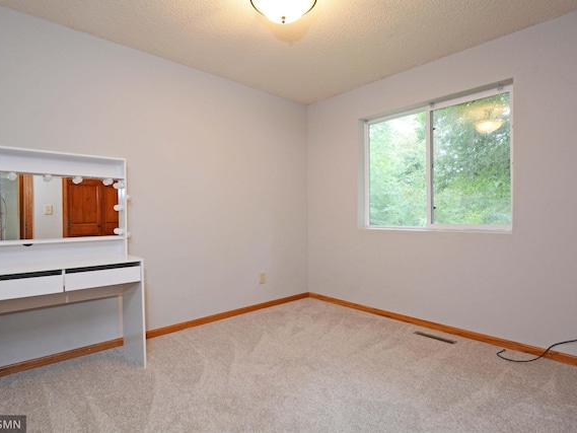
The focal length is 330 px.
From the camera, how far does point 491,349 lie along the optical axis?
2.47 meters

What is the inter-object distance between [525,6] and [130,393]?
3.41 metres

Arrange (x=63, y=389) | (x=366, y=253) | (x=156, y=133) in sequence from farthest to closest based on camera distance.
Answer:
(x=366, y=253), (x=156, y=133), (x=63, y=389)

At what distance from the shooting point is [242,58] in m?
2.80

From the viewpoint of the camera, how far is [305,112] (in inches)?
159

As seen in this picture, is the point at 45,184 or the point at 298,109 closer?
the point at 45,184

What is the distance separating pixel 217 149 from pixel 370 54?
161 centimetres

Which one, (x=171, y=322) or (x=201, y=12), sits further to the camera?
(x=171, y=322)

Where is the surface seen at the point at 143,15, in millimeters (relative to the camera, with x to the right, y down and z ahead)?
(-979, -1354, 2188)

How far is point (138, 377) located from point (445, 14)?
3107mm

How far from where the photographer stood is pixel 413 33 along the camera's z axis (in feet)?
7.99

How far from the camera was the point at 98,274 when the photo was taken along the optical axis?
2065 millimetres

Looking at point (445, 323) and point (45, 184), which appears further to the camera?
point (445, 323)

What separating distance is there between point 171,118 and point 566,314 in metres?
3.36

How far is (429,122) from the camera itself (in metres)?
3.05

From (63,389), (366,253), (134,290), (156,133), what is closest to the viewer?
(63,389)

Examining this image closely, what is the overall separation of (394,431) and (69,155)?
2.56 m

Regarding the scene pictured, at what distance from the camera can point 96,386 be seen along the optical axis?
1.93 meters

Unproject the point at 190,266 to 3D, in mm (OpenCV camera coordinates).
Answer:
(-904, 456, 2982)

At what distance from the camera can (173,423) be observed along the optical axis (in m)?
1.59

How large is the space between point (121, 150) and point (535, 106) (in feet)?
10.2

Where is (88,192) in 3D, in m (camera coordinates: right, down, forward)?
(-1.48, -0.18, 2.40)

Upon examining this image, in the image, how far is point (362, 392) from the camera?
1870 millimetres
